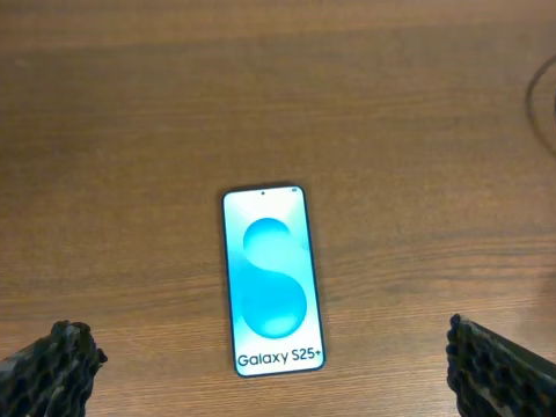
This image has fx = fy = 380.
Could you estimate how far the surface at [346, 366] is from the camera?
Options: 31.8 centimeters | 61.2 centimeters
31.8 centimeters
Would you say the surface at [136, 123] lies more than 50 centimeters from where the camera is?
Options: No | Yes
No
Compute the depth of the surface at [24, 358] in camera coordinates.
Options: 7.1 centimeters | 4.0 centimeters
7.1 centimeters
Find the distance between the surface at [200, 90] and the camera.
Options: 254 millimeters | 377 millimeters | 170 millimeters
377 millimeters
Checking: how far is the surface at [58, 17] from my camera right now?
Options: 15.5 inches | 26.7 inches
15.5 inches
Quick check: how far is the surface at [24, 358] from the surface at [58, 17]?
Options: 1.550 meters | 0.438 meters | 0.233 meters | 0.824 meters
0.438 meters
